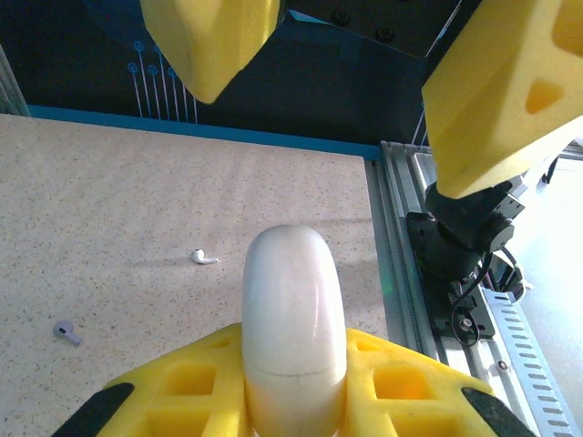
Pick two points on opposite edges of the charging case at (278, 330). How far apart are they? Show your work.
True span ≈ 1.9 cm
Edges: (242, 330), (345, 330)
Span in the image = 345 - 242 = 103 px
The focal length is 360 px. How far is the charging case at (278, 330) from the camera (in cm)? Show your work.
Distance = focal length · true span / span in the image = 360 · 1.9 / 103 = 6.6 cm
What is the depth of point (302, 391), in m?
0.06
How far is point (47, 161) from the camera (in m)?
0.56
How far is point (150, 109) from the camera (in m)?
0.69
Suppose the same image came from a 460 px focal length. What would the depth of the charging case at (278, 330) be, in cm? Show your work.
Distance = focal length · true span / span in the image = 460 · 1.9 / 103 = 8.5 cm
